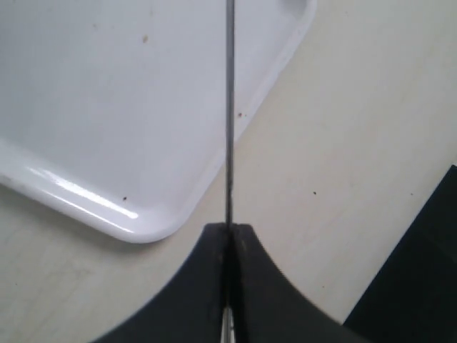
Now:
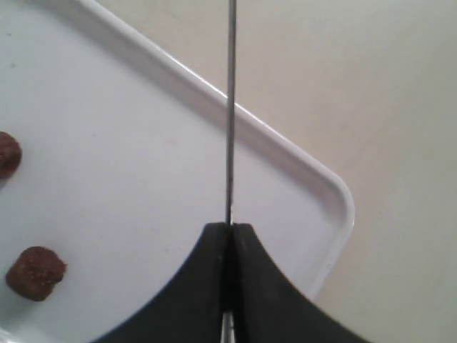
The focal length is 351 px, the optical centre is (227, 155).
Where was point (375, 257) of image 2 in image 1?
[339, 64]
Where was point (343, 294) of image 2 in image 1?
[301, 101]
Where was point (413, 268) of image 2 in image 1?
[379, 80]
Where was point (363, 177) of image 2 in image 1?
out of view
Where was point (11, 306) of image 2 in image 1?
out of view
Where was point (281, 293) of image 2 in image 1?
on the gripper
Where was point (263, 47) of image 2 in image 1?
out of view
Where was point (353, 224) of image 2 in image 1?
[315, 19]
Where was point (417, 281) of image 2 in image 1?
[382, 95]
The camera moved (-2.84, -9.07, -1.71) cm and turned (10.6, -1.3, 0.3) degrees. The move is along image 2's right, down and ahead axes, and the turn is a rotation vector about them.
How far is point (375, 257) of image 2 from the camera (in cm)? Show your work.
Same point in image 1: (339, 64)
Lens distortion: small
With the camera's turn undone = (339, 64) rotated by (-10.6, 1.3, -0.3) degrees = (344, 130)
Parallax in y = 130 - 257 = -127 px
Pixels from centre = 130 - 155 = -25 px
Depth = (focal length · move down - pixels from centre · move ahead) / parallax = (351 · (-9.07) - (-25) · (-1.71)) / (-127) = (-3183.57 - 42.75) / (-127) = -3226.32 / (-127) = 25.4 cm
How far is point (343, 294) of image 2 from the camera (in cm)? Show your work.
Same point in image 1: (301, 101)
Lens distortion: small
With the camera's turn undone = (301, 101) rotated by (-10.6, 1.3, -0.3) degrees = (308, 166)
Parallax in y = 166 - 294 = -128 px
Pixels from centre = 166 - 155 = 11 px
Depth = (focal length · move down - pixels from centre · move ahead) / parallax = (351 · (-9.07) - 11 · (-1.71)) / (-128) = (-3183.57 - (-18.81)) / (-128) = -3164.76 / (-128) = 24.7 cm
